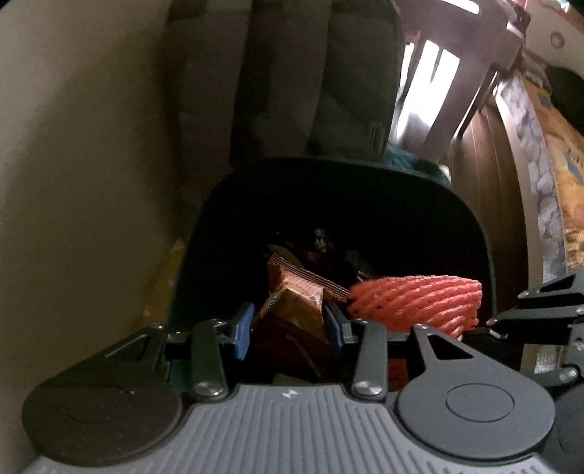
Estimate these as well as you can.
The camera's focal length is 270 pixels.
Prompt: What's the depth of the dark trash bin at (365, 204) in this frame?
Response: It's 233mm away.

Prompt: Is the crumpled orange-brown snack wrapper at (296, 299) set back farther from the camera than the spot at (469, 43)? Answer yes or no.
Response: no

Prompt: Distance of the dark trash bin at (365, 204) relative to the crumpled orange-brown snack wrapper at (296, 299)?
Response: It's about 132mm.

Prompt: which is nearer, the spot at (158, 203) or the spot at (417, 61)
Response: Looks like the spot at (158, 203).

